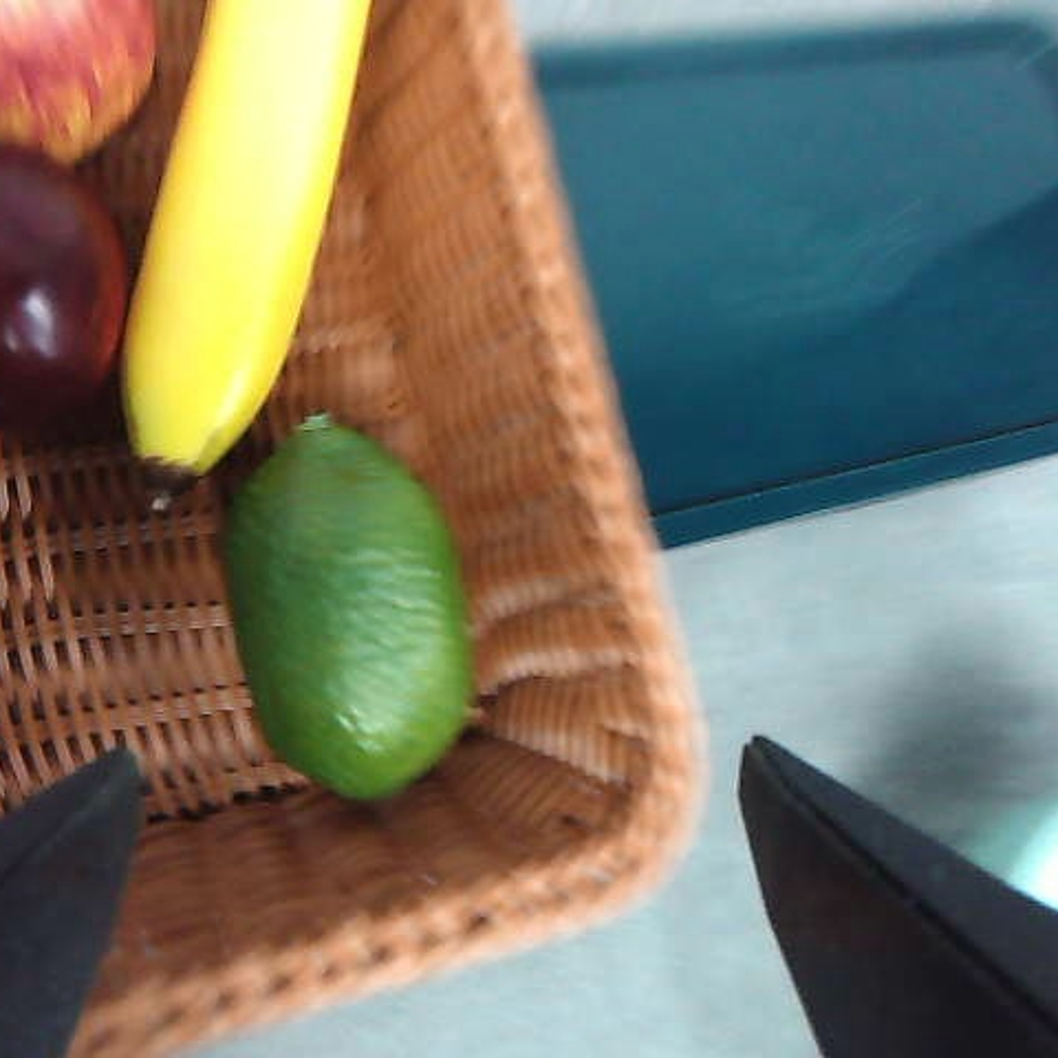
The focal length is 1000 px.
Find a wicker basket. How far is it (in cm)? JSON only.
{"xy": [583, 441], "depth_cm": 22.6}
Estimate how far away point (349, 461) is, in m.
0.219
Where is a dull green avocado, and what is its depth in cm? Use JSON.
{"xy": [351, 607], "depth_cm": 20.7}
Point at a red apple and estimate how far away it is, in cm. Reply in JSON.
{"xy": [1, 56], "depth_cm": 20.6}
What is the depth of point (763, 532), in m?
0.301
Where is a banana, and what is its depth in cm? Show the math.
Pixel: (241, 219)
Opposite edges: (155, 206), (317, 246)
Span in the image = √((317 − 155)² + (246 − 206)²) = 167 px
Real span ≈ 3.8 cm
Distance = focal length × real span / span in the image = 1000 × 3.8 / 167 = 22.8 cm
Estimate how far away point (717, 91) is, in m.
0.324
